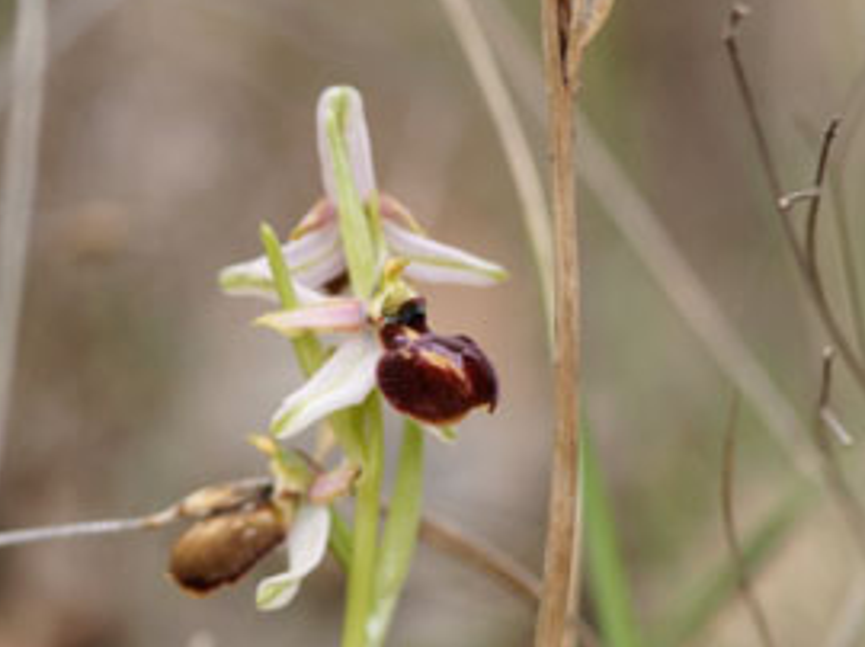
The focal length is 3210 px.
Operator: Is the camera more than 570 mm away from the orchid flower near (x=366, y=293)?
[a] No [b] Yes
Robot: [a] No
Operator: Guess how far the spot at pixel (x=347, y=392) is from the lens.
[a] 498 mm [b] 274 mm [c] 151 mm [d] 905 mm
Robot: [b] 274 mm
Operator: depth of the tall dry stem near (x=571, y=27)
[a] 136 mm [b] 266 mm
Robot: [b] 266 mm
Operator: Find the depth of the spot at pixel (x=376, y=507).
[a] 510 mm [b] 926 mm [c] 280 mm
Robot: [c] 280 mm
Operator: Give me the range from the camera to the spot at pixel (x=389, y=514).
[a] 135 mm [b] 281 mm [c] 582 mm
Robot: [b] 281 mm
